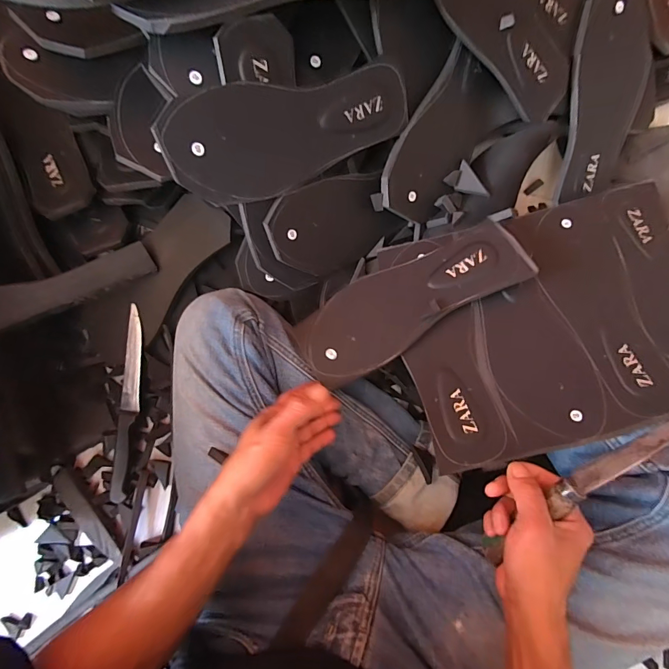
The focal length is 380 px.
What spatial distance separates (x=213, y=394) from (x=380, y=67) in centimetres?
37.4

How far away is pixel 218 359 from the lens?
38.8cm

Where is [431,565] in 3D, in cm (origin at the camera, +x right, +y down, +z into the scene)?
(9.7, 23.3, 38.1)

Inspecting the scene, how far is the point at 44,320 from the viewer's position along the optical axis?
0.445 meters

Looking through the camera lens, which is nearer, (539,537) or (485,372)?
(539,537)

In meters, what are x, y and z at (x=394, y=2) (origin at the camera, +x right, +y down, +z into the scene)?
(0.063, -0.347, 0.395)

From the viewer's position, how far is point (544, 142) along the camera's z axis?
18.27 inches

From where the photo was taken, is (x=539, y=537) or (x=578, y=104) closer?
(x=539, y=537)

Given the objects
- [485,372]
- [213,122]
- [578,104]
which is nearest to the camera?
[213,122]

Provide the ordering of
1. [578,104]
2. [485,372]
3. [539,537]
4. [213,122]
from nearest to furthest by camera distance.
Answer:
[539,537] < [213,122] < [485,372] < [578,104]

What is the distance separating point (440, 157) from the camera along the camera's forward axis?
0.455 meters

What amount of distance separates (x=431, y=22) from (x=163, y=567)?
1.905 ft

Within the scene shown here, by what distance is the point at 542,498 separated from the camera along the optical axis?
0.317 metres

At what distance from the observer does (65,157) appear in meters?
0.457

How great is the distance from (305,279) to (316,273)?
0.048ft

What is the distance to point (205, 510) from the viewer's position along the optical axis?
0.986 ft

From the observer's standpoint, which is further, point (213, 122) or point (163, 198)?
point (163, 198)

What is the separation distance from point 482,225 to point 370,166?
152 mm

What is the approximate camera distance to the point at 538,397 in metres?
0.388

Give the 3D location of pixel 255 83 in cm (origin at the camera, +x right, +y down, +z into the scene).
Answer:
(-7.2, -23.0, 34.7)

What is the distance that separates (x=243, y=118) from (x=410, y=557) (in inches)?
18.13

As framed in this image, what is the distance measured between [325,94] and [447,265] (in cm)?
21.7

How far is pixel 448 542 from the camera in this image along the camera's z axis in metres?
0.385
